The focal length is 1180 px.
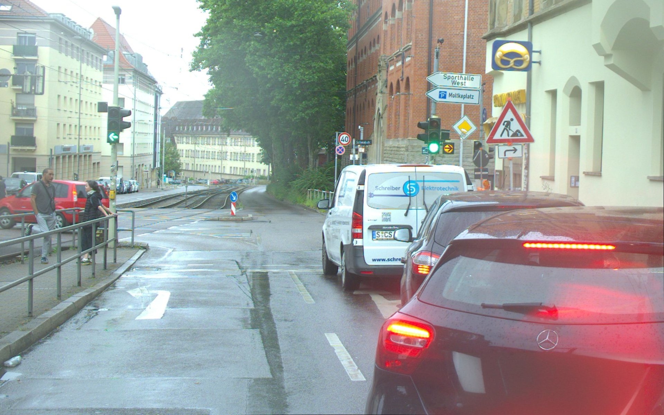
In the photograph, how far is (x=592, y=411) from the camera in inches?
168

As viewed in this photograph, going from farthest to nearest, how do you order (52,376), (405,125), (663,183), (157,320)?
(405,125) > (663,183) > (157,320) > (52,376)

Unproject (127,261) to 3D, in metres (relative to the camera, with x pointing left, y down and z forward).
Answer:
(3.85, 1.10, 22.53)

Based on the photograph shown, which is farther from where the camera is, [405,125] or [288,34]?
[288,34]

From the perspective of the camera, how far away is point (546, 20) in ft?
88.8

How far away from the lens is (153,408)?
26.7ft

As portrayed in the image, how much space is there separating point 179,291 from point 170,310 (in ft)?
8.21

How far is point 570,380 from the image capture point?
4335mm

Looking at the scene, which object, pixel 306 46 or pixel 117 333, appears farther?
pixel 306 46

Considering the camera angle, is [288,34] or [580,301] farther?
[288,34]

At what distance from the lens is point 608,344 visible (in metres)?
4.32

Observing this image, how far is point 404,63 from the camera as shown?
202ft

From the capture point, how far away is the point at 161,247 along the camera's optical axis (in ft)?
91.0

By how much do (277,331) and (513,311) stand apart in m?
8.09

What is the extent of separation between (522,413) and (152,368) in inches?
226

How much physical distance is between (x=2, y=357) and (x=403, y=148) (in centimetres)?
5038

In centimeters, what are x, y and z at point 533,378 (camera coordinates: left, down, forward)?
(-76, 65, 441)

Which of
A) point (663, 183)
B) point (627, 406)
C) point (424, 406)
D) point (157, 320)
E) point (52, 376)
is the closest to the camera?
point (627, 406)

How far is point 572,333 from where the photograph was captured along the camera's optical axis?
4.36m

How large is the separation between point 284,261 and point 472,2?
31.9 m

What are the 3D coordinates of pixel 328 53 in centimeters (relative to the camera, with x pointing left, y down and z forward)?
(8, -959, 7649)

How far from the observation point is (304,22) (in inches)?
2979

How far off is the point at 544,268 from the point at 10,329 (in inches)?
340
